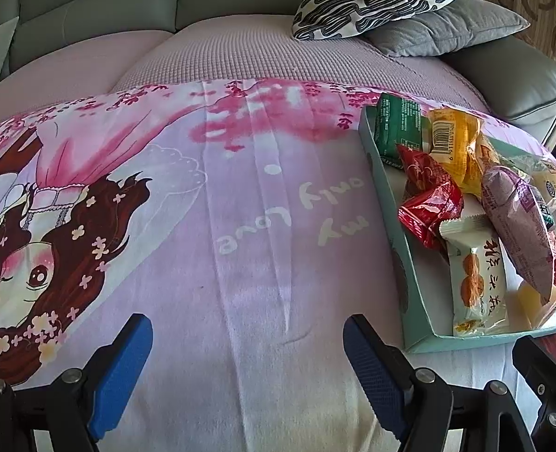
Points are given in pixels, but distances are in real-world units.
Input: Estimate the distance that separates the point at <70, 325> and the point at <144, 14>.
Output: 96.8 centimeters
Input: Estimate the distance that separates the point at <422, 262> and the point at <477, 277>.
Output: 4.5 centimeters
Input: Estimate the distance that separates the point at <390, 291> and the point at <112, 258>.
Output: 18.5 centimeters
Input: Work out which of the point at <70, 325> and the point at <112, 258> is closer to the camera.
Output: the point at <70, 325>
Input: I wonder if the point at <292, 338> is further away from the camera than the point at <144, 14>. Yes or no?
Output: no
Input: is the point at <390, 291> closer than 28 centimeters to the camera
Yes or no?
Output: yes
